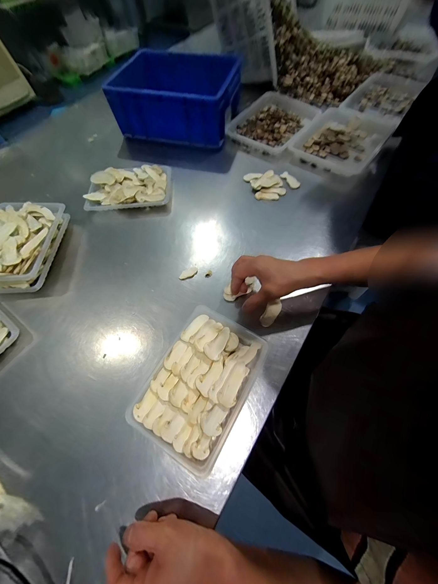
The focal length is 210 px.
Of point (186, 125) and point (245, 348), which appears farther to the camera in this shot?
point (186, 125)

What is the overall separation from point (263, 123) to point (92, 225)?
1.993ft

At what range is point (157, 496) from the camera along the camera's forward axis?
284mm

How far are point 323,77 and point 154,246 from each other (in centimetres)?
84.8

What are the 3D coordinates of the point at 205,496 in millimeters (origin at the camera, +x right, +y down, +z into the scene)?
(-19, 276, 282)

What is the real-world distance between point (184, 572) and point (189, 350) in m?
0.234

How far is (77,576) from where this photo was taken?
0.841 feet

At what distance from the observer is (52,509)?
11.37 inches

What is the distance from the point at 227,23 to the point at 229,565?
4.206 ft

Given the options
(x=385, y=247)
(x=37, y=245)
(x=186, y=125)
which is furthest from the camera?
(x=385, y=247)

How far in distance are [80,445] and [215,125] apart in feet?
2.620

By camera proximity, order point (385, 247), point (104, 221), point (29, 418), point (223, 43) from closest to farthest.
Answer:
point (29, 418) < point (104, 221) < point (385, 247) < point (223, 43)

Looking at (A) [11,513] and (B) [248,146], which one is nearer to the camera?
(A) [11,513]

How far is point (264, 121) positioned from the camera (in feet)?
2.187

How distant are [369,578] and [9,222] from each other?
72.2cm

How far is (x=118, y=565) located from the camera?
229mm

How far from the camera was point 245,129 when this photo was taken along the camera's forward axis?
2.186ft

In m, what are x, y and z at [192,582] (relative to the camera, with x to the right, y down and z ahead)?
(-0.027, 0.298, 0.214)

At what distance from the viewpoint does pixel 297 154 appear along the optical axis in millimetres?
576

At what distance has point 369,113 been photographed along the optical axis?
2.124ft

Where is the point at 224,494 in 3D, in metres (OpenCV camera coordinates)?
(0.007, 0.274, 0.283)

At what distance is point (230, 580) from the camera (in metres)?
0.221
